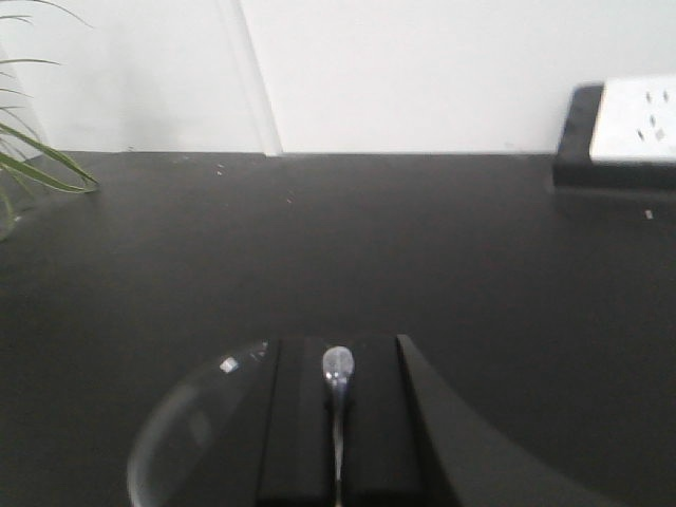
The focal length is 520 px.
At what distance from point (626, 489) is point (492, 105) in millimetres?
436

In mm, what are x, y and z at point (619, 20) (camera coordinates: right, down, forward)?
(252, -196, 467)

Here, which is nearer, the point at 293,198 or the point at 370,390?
the point at 370,390

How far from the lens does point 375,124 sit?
2.222 feet

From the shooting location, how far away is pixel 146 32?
842 mm

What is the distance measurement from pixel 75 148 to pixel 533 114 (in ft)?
3.307

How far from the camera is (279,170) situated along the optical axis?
2.363 ft

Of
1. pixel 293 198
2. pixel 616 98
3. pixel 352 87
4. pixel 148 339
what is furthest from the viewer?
pixel 352 87

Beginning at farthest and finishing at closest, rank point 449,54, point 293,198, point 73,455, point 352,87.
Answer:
point 352,87, point 293,198, point 449,54, point 73,455

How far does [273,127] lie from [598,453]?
0.639 meters

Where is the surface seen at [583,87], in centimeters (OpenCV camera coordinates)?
(23.7, -14.7, 50.5)

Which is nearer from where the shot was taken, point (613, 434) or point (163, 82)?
point (613, 434)

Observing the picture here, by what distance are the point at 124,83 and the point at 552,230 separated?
81.5 centimetres

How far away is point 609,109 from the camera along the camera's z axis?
469 millimetres

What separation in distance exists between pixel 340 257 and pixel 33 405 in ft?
0.847

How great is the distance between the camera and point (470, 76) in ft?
1.876

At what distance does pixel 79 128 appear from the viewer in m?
1.117

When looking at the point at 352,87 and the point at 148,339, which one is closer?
the point at 148,339

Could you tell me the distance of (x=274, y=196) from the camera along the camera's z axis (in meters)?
0.636

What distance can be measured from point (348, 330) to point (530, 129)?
13.22 inches

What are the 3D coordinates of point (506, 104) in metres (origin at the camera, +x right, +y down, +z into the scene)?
(0.182, -0.146, 0.565)

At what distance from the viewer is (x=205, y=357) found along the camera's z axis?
376 millimetres

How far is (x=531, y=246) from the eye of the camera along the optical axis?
0.410 m
